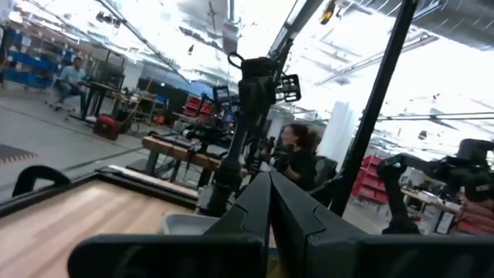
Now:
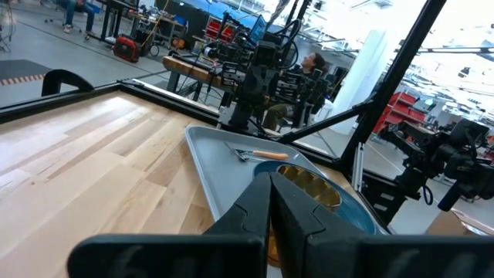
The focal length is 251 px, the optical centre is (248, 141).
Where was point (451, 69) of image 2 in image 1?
[411, 133]
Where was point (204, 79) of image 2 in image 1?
[183, 156]
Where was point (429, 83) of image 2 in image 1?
[395, 146]
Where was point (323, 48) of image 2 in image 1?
[295, 118]
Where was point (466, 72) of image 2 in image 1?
[424, 135]
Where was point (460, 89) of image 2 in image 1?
[423, 150]
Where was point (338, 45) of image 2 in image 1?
[309, 115]
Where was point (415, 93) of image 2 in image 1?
[385, 155]
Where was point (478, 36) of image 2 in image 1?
[425, 105]
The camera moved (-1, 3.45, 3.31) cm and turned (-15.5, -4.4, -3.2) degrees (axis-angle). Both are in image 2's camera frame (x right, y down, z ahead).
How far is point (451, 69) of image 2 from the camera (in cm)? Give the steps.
In image 1: (411, 133)
Lens distortion: small
With the camera's turn undone = (411, 133) rotated by (15.5, 4.4, 3.2) degrees = (450, 71)
Parallax in y = 71 - 69 = 2 px, too small to triangulate
Estimated depth: about 456.0 cm
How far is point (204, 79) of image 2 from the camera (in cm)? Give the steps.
In image 1: (183, 156)
Lens distortion: small
With the camera's turn undone = (183, 156) rotated by (15.5, 4.4, 3.2) degrees = (203, 84)
Parallax in y = 84 - 79 = 5 px, too small to triangulate
Estimated depth: about 176.1 cm
